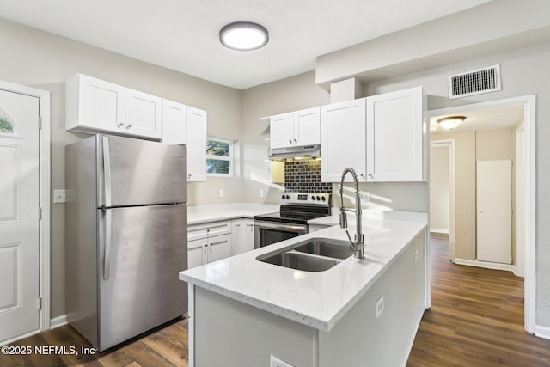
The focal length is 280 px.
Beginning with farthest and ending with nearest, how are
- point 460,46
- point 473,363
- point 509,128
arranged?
point 509,128
point 460,46
point 473,363

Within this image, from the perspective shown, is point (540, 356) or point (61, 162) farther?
point (61, 162)

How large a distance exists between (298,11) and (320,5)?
0.20 metres

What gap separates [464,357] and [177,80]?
4120mm

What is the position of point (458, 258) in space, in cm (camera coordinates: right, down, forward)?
(314, 128, 474)

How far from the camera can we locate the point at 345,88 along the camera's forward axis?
315cm

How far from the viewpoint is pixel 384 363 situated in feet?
4.92

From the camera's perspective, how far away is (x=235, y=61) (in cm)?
337

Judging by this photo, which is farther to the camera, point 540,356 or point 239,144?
point 239,144

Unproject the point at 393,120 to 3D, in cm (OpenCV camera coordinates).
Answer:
(118, -63, 277)

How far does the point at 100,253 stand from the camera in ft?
6.86

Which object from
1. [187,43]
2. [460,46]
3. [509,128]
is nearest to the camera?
[460,46]

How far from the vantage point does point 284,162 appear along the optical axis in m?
3.96

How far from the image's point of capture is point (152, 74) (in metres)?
3.39

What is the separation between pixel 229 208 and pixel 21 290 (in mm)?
2456

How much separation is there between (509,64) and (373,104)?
1.17 metres

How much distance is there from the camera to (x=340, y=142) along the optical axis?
310 cm

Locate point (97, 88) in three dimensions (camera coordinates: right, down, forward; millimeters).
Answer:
(-1660, -892, 2590)

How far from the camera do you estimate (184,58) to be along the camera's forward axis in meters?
3.24

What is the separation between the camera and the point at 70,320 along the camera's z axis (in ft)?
8.36

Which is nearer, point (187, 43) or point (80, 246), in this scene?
point (80, 246)

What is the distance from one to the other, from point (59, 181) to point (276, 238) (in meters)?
2.24

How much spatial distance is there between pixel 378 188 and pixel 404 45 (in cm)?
149
